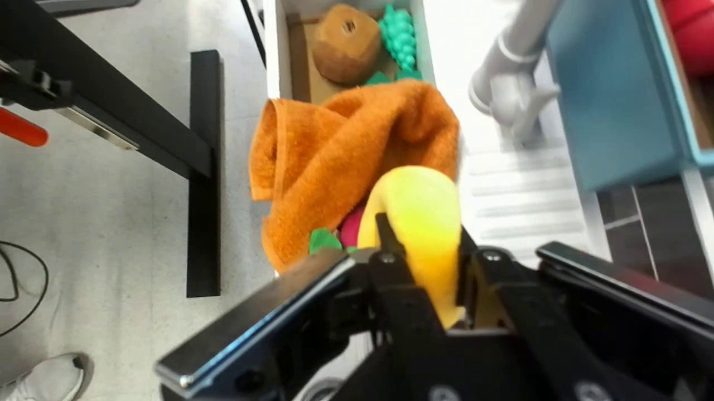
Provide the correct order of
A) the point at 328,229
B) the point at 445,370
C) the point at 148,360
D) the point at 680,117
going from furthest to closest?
the point at 148,360 → the point at 328,229 → the point at 680,117 → the point at 445,370

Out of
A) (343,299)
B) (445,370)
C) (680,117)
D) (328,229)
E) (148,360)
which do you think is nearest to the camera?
(445,370)

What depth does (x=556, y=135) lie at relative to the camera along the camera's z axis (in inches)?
14.66

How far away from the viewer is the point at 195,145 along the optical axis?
92.1cm

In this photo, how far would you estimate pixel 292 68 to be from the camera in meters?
0.45

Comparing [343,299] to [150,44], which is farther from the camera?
[150,44]

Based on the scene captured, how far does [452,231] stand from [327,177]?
0.648 ft

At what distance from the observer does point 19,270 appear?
1081mm

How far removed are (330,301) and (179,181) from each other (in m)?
1.09

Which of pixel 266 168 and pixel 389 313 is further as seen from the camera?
pixel 266 168

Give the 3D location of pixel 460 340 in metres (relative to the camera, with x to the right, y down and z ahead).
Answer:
(0.023, 0.031, 0.091)

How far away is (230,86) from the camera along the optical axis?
111.0 cm

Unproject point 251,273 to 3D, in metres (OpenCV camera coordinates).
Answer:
(-0.261, 0.177, 1.007)

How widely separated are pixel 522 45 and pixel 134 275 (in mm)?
1069

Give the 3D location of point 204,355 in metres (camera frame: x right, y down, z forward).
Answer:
(-0.032, 0.032, 0.086)

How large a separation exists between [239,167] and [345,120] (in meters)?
0.78

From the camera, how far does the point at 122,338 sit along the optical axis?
1.01m

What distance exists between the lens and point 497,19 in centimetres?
38.3

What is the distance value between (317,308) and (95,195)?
1229 millimetres

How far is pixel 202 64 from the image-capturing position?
3.618 ft

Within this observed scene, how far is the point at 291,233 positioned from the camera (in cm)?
34.1

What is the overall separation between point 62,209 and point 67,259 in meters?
0.14

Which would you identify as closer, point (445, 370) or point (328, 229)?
point (445, 370)
